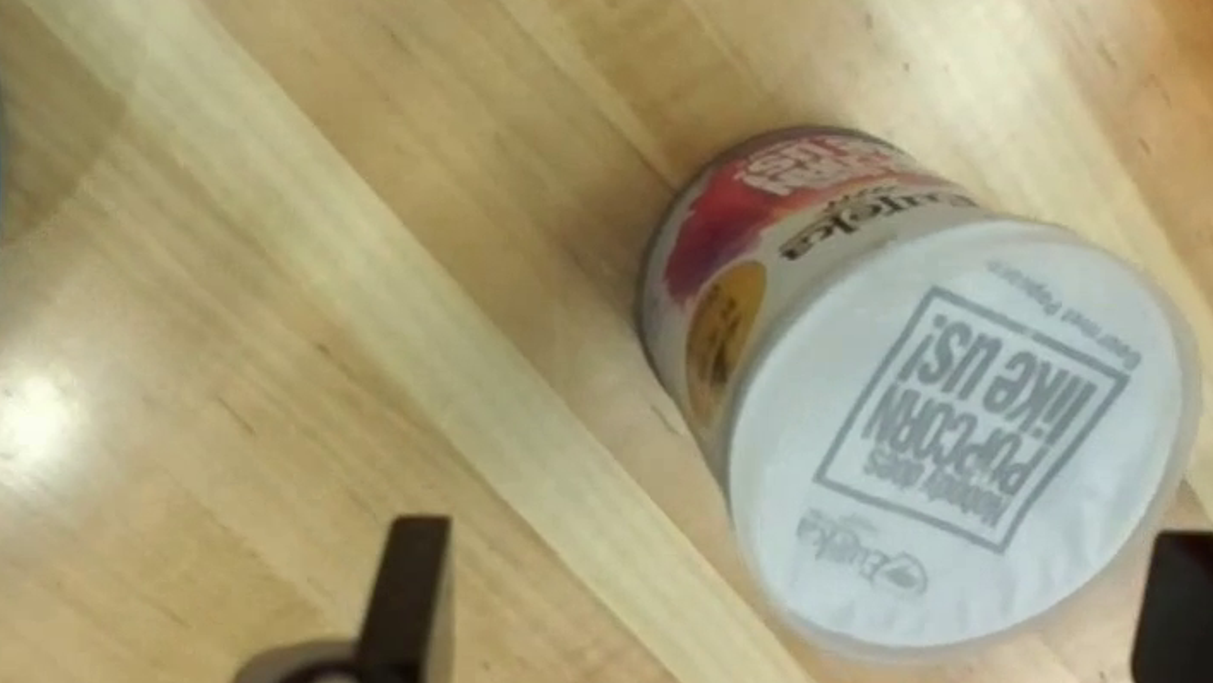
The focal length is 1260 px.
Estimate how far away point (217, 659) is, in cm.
30.8
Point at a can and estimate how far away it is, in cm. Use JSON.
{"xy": [930, 368], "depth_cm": 19.9}
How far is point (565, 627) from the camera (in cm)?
31.6
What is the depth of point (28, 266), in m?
0.266
